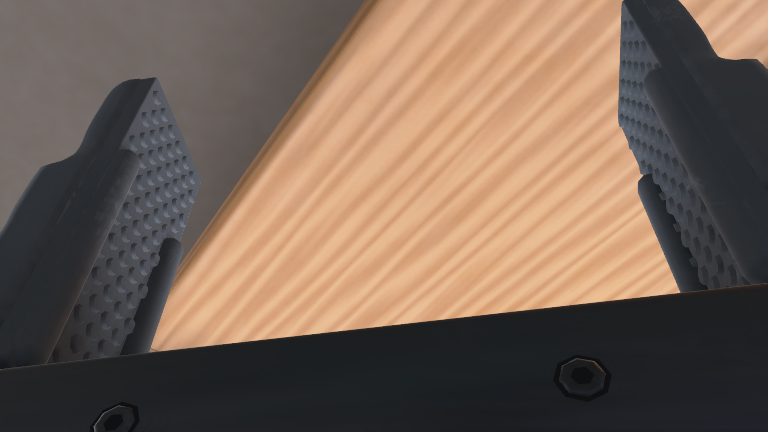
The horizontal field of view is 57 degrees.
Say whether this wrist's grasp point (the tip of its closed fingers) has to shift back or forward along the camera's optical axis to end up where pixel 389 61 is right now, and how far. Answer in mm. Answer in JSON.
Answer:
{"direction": "forward", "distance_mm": 384}

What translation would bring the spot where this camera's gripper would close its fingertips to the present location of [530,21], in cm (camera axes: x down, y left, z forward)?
(-11.6, -10.5, 36.1)

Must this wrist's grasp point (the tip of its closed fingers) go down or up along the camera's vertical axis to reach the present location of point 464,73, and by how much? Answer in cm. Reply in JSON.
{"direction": "up", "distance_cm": 8.4}

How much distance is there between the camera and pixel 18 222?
0.114m

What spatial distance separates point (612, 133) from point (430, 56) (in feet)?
0.542

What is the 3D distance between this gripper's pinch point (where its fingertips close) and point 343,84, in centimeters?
40.5

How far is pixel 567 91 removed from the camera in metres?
0.549

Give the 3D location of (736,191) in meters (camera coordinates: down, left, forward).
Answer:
(-0.003, -0.045, 0.090)

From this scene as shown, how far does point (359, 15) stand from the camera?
1.755 ft

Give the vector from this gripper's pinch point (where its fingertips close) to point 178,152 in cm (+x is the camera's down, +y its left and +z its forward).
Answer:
(1.2, 4.6, 0.2)

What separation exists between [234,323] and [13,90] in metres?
0.936

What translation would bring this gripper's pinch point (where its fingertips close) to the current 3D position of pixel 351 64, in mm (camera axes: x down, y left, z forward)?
(-90, 26, 386)

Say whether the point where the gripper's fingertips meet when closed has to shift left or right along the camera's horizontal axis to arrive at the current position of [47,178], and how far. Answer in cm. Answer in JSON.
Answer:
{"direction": "left", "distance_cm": 6.0}

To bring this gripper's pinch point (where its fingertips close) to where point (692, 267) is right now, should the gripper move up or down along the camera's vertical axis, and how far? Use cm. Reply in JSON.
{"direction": "down", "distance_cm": 3.4}

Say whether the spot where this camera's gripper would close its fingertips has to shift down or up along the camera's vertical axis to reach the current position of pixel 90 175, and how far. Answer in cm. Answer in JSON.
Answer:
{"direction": "down", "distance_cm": 1.8}

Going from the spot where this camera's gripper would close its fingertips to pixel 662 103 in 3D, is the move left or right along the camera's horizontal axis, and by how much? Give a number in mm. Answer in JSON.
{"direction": "right", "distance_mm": 42}

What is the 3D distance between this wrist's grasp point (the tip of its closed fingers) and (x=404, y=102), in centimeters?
41.2

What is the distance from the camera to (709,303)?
65 millimetres

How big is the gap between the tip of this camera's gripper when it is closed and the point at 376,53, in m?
0.392

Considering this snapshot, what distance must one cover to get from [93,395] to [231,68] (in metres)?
1.333
